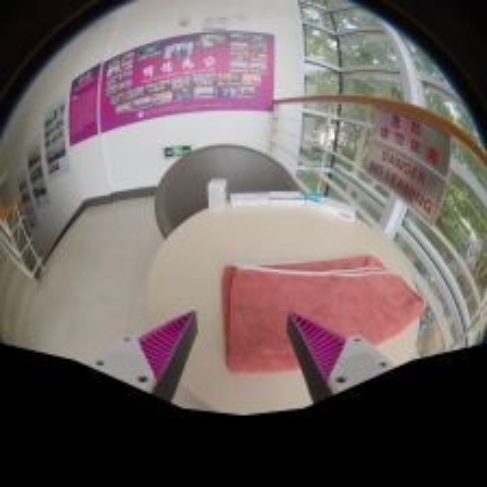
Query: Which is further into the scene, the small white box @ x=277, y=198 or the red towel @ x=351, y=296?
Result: the small white box
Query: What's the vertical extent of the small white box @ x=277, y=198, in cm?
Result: approximately 2.2 centimetres
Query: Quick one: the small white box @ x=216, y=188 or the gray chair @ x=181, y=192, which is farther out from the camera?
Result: the gray chair
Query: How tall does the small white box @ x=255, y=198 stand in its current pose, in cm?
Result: approximately 2.1 centimetres
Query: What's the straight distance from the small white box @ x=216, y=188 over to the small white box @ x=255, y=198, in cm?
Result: approximately 11.8 centimetres
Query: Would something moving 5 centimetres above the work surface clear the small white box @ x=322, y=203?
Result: yes
